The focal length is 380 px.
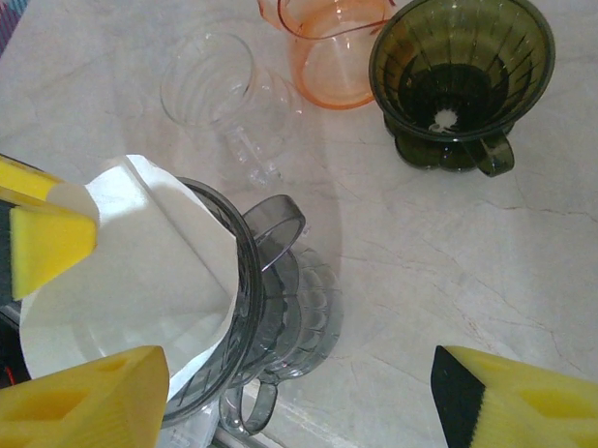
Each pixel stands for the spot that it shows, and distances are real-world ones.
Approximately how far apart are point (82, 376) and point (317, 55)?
13.80 inches

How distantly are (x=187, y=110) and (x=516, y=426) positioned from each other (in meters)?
0.398

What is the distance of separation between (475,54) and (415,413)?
0.851 ft

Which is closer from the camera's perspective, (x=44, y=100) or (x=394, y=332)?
(x=394, y=332)

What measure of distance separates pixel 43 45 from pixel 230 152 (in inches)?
13.61

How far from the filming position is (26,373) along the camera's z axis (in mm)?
383

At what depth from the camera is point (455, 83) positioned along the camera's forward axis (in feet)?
0.956

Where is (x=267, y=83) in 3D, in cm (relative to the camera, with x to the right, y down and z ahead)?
(-3.1, -13.8, 37.2)

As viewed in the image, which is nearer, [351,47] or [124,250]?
[124,250]

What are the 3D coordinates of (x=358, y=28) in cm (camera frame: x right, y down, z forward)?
(5.5, -18.1, 35.0)

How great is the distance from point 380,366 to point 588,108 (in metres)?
0.245

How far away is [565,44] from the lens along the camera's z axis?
0.295m

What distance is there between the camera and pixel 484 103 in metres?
0.276

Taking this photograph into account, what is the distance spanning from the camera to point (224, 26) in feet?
1.330

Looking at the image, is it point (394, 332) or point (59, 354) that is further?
point (394, 332)

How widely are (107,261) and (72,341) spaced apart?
3.6cm

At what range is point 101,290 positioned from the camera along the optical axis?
0.159m

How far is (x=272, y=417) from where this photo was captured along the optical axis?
11.90 inches

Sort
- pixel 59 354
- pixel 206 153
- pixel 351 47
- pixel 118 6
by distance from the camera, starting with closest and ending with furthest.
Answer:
pixel 59 354 < pixel 351 47 < pixel 206 153 < pixel 118 6

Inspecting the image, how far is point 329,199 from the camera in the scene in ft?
1.073

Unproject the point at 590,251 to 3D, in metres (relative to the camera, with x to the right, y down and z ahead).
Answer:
(0.200, 0.019, 0.261)

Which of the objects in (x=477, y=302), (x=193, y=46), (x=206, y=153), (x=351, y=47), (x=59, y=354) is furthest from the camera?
(x=193, y=46)

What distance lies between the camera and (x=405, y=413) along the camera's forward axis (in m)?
0.274
